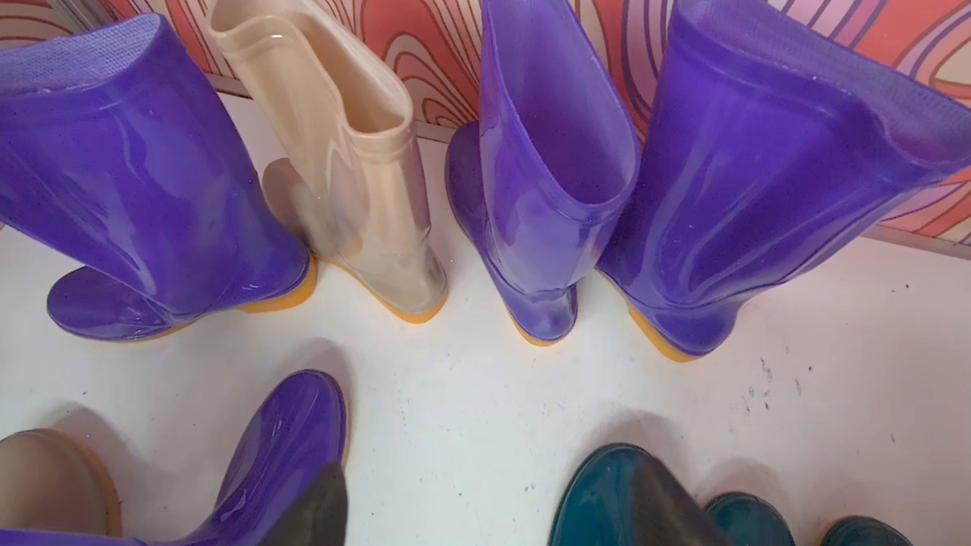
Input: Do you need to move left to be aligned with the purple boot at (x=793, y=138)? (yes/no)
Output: no
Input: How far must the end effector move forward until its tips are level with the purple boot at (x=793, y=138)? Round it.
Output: 17 centimetres
